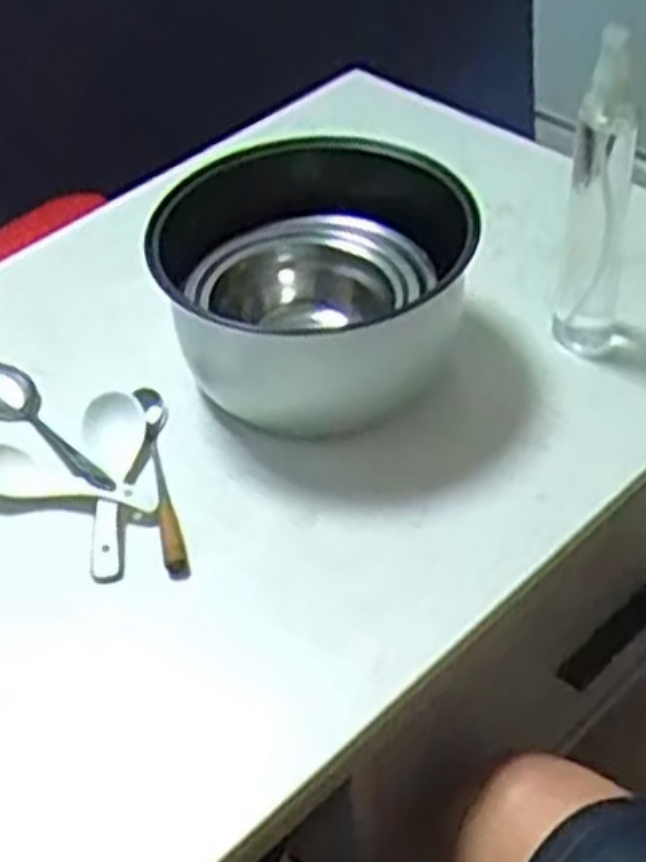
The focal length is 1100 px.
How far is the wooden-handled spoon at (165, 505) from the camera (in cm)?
67.2
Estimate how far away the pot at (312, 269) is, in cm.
69.6
